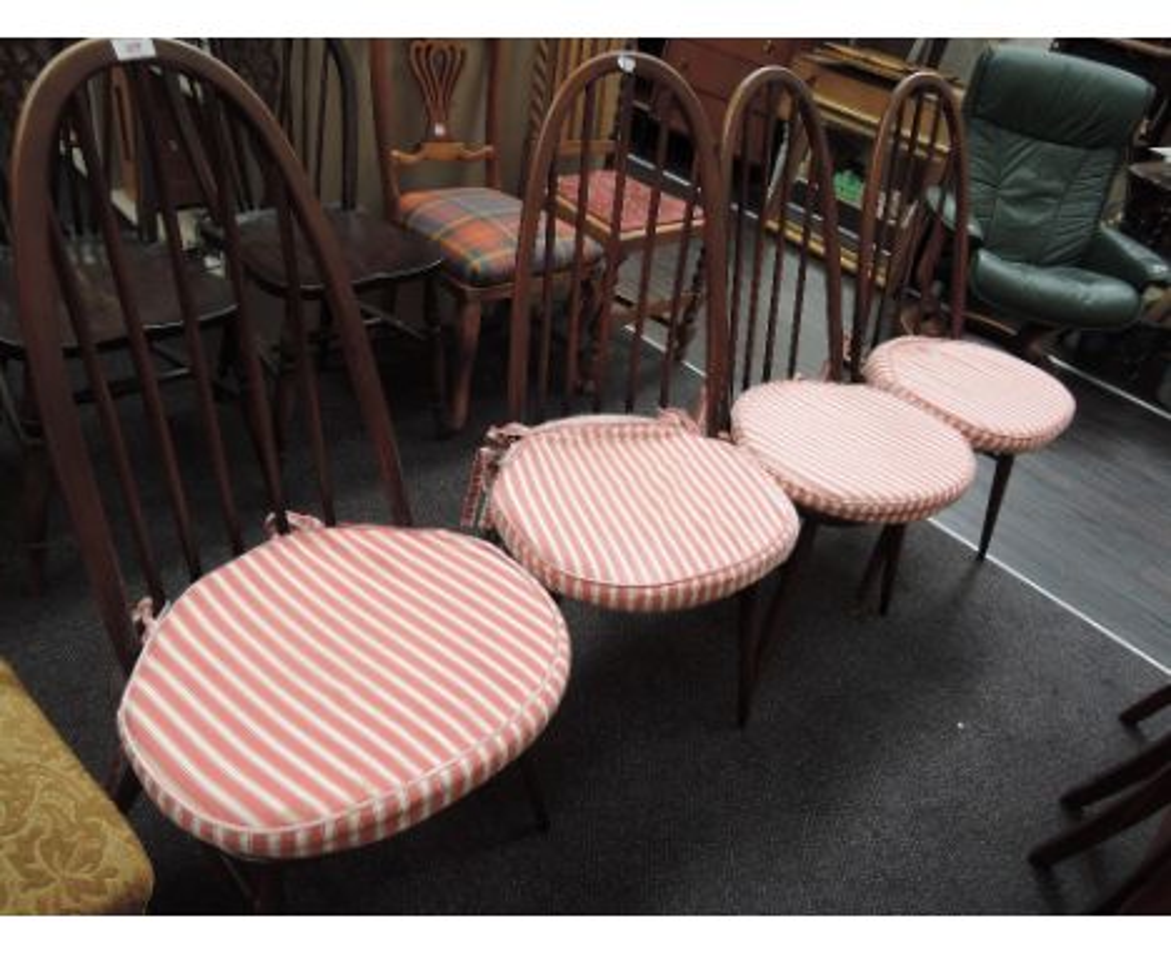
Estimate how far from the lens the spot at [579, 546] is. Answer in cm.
116.2
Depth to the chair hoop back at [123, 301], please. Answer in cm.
97.4
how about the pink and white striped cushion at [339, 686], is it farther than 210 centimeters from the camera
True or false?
False.
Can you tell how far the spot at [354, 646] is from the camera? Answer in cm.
99.0
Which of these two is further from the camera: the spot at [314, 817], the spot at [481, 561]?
spot at [481, 561]
